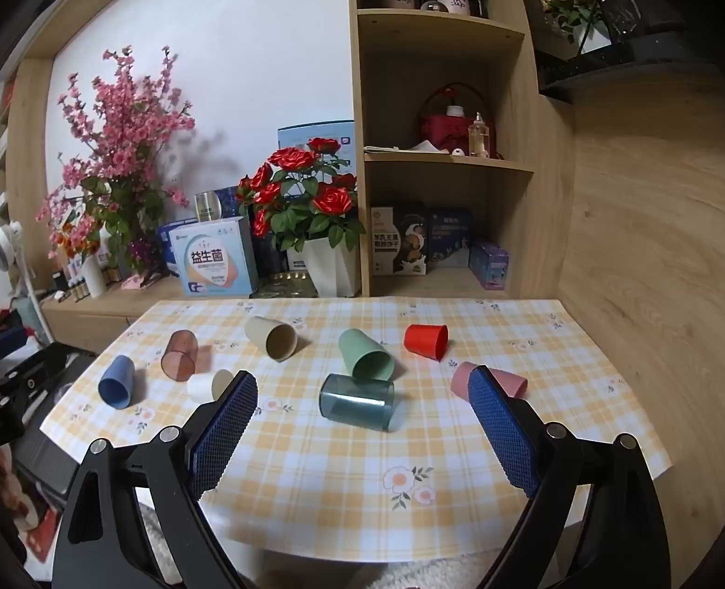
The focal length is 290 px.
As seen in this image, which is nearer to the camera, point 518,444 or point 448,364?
point 518,444

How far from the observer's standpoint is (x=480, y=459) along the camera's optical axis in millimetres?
306

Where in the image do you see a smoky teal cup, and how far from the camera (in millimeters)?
(357,401), 349 millimeters

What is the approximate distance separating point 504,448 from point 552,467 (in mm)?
24

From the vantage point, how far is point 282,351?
0.523 m

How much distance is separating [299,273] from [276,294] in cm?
15.9

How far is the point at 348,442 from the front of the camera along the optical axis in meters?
0.350

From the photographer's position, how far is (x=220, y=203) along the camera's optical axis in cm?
82.6

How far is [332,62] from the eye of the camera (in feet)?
2.444

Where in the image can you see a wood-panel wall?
(643, 223)

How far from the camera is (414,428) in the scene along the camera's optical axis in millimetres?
366

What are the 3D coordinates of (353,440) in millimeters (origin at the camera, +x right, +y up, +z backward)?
(-11, -198, -353)

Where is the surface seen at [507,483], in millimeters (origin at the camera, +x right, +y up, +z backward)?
(181, -233, -264)

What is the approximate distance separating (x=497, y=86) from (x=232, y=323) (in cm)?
100.6

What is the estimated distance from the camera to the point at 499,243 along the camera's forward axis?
32.11 inches

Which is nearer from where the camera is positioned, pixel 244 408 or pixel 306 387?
pixel 244 408

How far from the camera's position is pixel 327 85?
30.93 inches

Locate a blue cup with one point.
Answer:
(116, 381)

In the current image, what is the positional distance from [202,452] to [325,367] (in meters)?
0.439

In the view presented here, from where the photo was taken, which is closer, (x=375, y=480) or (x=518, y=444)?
(x=518, y=444)

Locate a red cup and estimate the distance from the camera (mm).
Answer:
(426, 341), 482 mm
